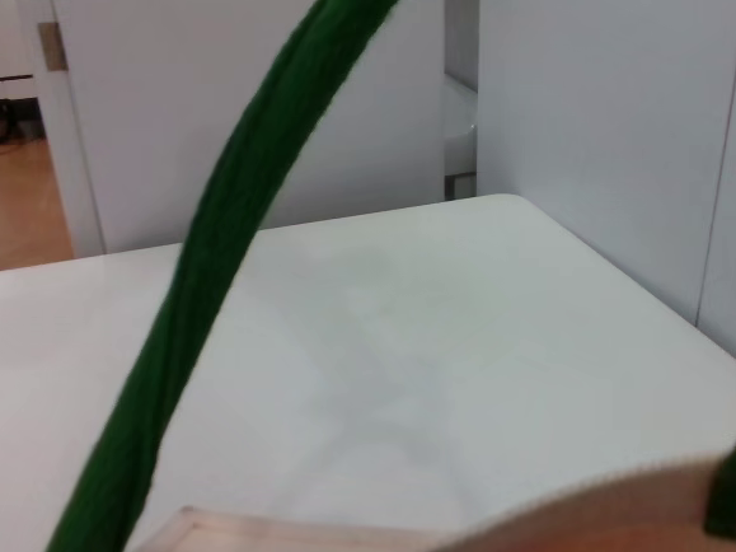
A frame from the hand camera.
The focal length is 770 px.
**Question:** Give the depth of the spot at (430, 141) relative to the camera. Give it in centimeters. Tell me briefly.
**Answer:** Roughly 76.0 cm from the viewpoint.

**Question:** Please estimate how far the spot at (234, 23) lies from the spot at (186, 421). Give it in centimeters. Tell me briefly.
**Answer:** Around 35.7 cm, point to point.

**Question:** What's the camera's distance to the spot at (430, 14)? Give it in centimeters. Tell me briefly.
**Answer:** The camera is 70.3 cm from the spot at (430, 14).

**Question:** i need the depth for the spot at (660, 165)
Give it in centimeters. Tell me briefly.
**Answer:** 53.9 cm or so.

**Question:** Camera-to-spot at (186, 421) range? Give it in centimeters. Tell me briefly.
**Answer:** 46.4 cm or so.

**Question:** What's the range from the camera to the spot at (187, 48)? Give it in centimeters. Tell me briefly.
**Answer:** Looks like 65.2 cm.

